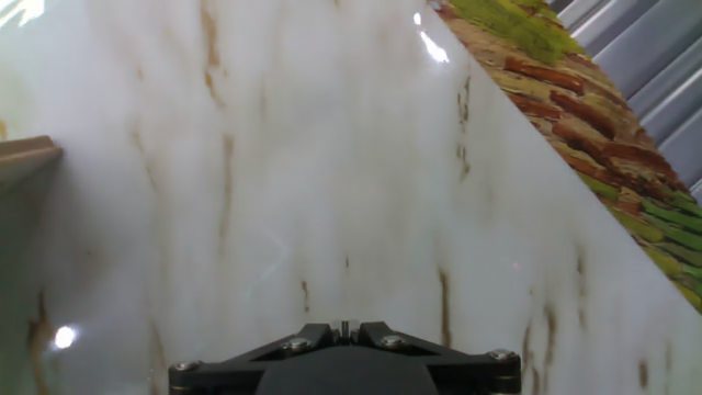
Say the depth of point x=616, y=334. -> 34.9 cm, roughly.
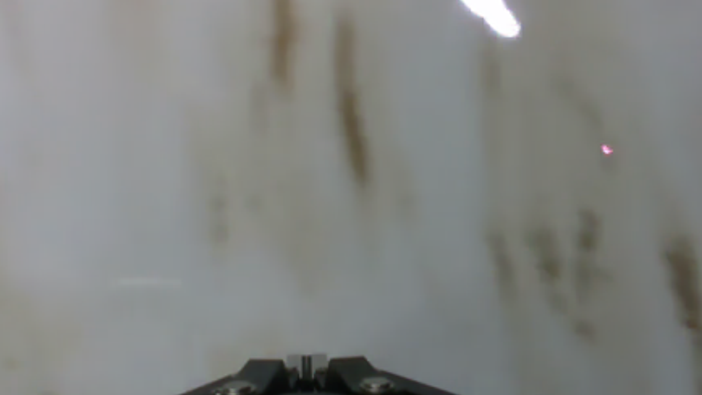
Say the depth of point x=578, y=211. -> 30.3 cm, roughly.
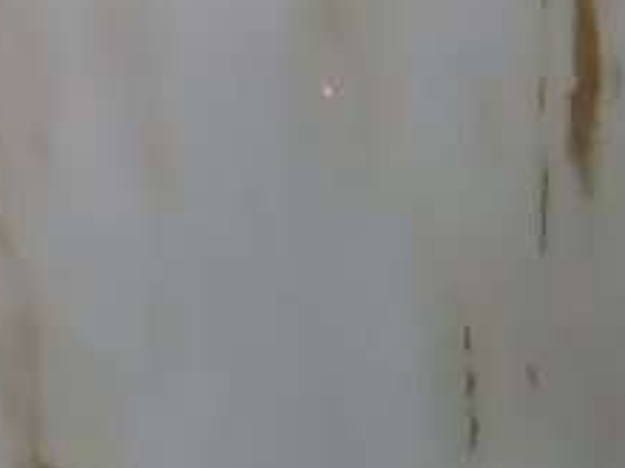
Say the depth of point x=109, y=392. -> 29.3 cm, roughly.
